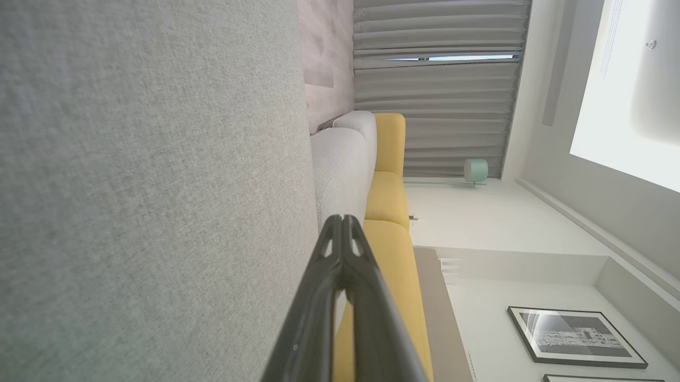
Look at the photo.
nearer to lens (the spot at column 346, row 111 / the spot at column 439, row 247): spot at column 439, row 247
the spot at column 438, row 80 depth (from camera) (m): 3.23
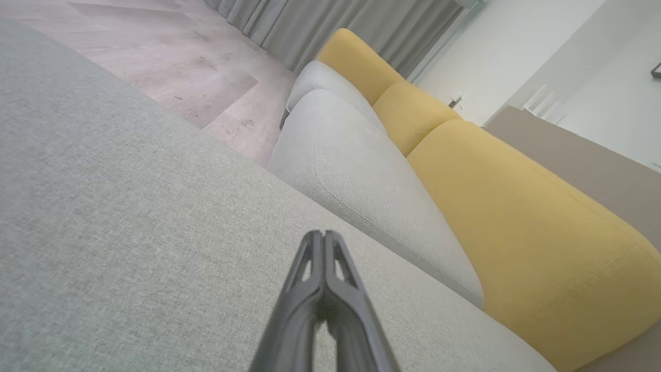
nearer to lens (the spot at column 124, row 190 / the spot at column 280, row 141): spot at column 124, row 190
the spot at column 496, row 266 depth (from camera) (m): 0.83
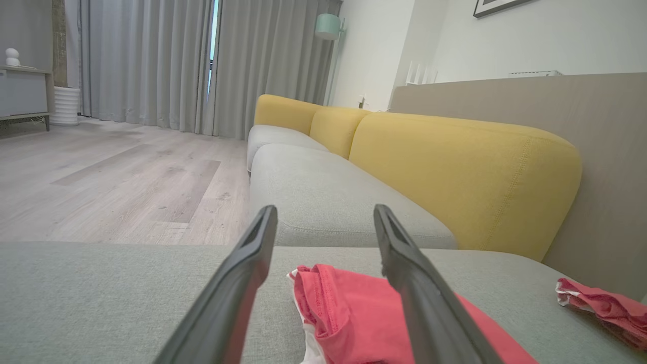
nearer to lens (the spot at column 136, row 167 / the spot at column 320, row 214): spot at column 320, row 214
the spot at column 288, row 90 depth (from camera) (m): 3.39
